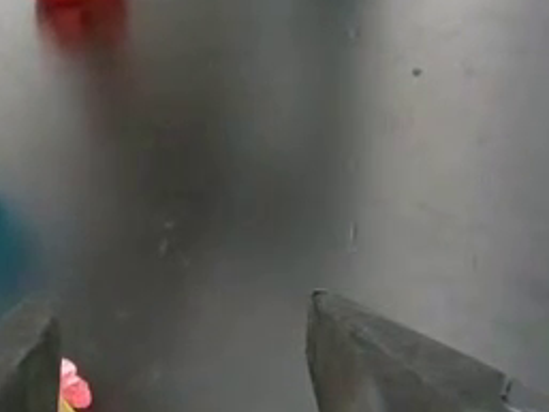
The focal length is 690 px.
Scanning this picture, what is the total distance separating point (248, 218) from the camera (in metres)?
0.36

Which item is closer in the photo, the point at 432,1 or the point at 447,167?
the point at 447,167

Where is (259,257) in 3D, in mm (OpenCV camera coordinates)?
(-9, 25, 346)

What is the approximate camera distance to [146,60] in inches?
16.52

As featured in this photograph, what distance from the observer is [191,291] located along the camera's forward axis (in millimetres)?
336

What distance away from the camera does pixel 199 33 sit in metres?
0.43

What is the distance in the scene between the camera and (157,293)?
33.6cm

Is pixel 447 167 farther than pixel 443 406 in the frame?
Yes

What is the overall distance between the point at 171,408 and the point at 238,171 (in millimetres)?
130

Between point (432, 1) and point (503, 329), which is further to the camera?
point (432, 1)

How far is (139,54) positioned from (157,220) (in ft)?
0.40

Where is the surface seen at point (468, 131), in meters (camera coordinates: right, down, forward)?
(0.096, -0.038, 0.383)

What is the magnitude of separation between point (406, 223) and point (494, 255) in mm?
40

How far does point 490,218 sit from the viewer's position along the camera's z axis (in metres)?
0.35

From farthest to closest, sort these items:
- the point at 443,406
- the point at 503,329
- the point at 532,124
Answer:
1. the point at 532,124
2. the point at 503,329
3. the point at 443,406

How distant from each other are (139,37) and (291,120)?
0.385 ft

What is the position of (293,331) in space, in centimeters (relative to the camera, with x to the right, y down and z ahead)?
(0.7, 5.8, 32.5)

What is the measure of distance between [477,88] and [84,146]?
216mm

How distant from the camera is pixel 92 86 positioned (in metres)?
0.41

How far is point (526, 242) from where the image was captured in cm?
34.8

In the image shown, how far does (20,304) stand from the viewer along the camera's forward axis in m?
0.33

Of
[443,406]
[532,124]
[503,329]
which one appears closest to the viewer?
[443,406]

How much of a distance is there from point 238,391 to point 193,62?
20.2cm
